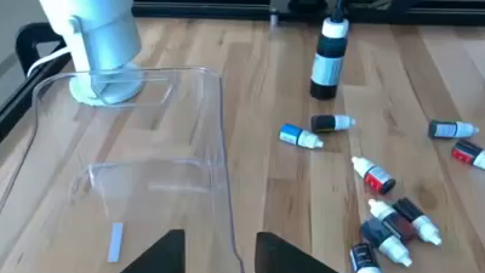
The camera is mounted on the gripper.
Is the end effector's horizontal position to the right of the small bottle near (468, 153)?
Nope
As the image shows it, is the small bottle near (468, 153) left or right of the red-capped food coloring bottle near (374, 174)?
right
